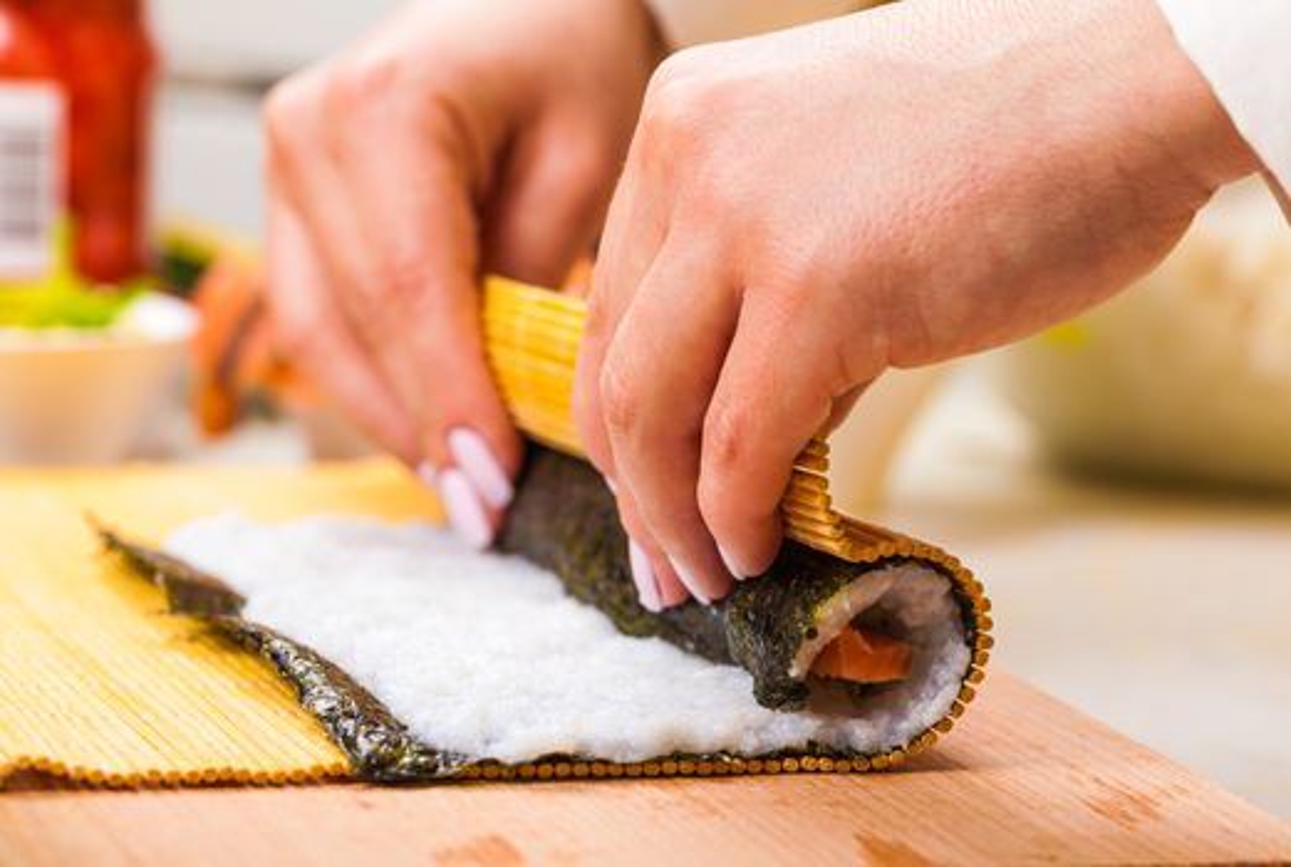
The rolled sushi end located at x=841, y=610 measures 5 centimetres across.
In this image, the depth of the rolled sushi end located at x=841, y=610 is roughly 62 centimetres.
